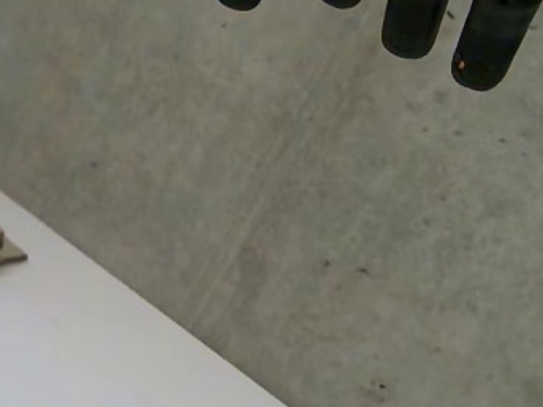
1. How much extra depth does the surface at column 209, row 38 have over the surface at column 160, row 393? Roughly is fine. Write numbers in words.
seven inches
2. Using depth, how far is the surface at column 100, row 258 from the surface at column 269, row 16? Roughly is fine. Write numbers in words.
fourteen inches
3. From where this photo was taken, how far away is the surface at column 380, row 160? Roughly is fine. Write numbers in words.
twenty-five inches
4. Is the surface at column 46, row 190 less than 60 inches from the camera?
yes
